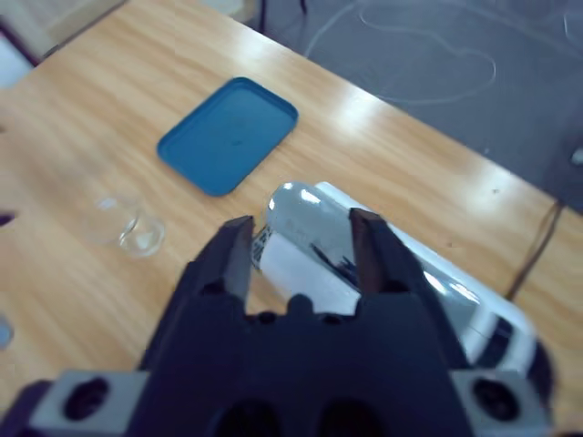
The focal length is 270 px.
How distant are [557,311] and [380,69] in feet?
5.46

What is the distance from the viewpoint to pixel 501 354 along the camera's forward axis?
0.18m

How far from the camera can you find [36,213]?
45.1 cm

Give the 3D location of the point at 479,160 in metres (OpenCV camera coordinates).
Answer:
(0.328, -0.129, 0.491)

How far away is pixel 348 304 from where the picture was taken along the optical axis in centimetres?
20.0

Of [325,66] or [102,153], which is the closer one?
[102,153]

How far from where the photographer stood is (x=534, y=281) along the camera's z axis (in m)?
0.41

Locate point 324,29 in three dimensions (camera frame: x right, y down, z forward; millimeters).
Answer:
(167, -1323, 1762)

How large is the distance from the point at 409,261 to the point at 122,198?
1.671 ft

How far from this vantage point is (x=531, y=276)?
417 mm

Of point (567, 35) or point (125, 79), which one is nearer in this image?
point (125, 79)

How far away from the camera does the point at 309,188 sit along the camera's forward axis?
0.22m

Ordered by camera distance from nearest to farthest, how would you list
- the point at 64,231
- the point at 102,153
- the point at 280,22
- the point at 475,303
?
the point at 475,303 < the point at 64,231 < the point at 102,153 < the point at 280,22

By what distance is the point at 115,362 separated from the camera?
37.2 cm

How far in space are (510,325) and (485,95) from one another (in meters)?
1.90

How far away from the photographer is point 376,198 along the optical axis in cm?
46.3

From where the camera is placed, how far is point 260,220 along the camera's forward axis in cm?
44.8

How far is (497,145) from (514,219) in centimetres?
131.5

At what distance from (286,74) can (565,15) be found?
8.970 feet

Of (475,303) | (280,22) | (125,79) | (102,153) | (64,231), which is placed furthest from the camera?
(280,22)

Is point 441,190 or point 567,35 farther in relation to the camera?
point 567,35

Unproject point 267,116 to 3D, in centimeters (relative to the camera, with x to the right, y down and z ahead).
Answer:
(-6.1, -22.0, 51.9)

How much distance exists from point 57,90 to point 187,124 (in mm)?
308
